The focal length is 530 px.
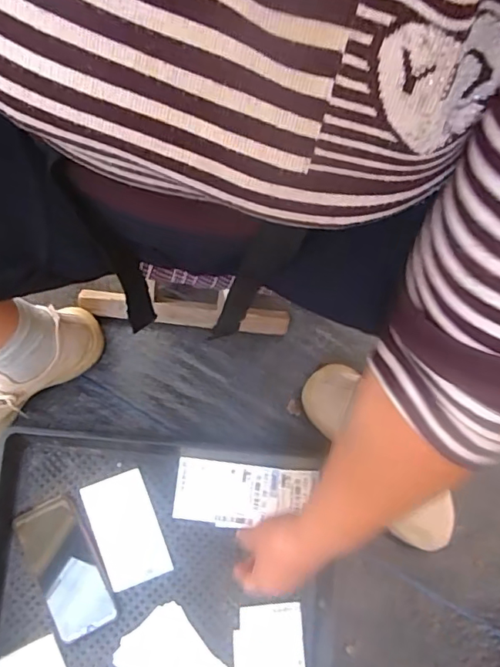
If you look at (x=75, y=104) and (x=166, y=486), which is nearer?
(x=75, y=104)

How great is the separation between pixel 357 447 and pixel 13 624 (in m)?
0.492

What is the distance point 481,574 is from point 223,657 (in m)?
0.347

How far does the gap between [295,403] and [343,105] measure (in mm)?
524

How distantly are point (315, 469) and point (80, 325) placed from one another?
347 millimetres

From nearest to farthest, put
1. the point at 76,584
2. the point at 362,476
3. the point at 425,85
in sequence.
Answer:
the point at 425,85 → the point at 362,476 → the point at 76,584

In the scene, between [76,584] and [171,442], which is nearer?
[76,584]

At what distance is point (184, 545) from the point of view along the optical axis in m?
0.643

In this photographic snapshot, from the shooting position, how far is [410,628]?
651 mm

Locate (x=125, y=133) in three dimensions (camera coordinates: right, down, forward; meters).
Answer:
(-0.052, -0.081, 0.225)

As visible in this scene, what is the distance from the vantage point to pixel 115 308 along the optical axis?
698mm

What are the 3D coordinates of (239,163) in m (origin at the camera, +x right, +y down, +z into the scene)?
(-0.005, -0.070, 0.228)

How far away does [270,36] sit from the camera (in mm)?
191

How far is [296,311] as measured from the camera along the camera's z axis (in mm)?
721

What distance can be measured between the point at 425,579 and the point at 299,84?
65.2 cm

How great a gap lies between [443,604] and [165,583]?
0.356 metres

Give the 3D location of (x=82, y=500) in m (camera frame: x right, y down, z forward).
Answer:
(-0.215, 0.214, 0.642)

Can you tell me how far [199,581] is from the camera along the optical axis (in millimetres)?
622

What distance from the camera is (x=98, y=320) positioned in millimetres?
684

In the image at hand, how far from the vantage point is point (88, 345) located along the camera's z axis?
0.659m

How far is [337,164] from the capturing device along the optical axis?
0.731 feet

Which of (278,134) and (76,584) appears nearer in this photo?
(278,134)

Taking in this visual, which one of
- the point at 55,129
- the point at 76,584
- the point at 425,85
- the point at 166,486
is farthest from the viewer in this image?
the point at 166,486
